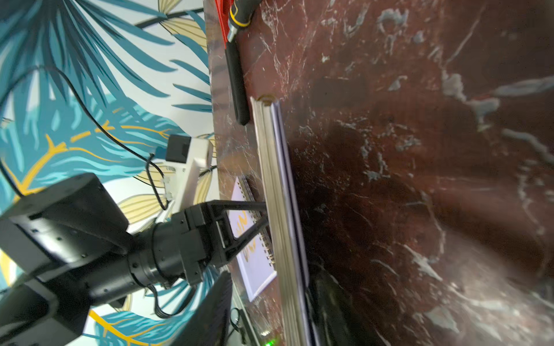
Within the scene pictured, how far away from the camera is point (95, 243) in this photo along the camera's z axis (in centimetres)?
17.1

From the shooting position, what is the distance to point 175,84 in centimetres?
48.2

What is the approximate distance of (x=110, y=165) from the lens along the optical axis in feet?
1.511

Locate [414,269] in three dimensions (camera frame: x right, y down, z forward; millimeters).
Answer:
(79, 52, 108)

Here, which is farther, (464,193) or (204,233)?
(204,233)

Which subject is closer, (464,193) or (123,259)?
(464,193)

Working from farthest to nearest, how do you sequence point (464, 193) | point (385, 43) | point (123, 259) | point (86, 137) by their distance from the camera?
point (86, 137), point (123, 259), point (385, 43), point (464, 193)

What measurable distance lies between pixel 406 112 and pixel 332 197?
76mm

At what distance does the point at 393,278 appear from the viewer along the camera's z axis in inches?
4.71

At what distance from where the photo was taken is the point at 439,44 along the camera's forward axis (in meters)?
0.086

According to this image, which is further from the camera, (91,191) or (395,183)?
(91,191)

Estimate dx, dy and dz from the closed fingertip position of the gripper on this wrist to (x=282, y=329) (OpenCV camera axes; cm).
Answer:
(1.4, 16.8, 19.1)

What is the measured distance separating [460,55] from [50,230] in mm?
273

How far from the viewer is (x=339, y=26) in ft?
0.423

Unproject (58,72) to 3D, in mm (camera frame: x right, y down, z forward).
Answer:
(-422, -180, 383)

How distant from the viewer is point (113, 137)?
44.9cm

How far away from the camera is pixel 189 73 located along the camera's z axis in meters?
0.491

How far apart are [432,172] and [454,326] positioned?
7.1 centimetres

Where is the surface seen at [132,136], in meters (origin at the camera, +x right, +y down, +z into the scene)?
(-0.336, -0.076, 0.466)

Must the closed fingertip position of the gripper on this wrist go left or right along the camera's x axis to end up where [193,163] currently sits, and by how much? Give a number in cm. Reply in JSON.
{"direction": "left", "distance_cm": 9.0}

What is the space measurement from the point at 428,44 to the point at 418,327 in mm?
140

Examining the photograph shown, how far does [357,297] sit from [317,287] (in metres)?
0.083

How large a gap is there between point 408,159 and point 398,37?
0.192 ft

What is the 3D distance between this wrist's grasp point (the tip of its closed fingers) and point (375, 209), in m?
0.077

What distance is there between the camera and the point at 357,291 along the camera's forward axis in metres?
0.146

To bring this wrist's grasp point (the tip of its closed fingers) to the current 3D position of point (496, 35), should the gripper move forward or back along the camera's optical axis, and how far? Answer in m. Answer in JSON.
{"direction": "back", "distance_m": 0.024}

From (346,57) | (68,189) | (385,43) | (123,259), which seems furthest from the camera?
(123,259)
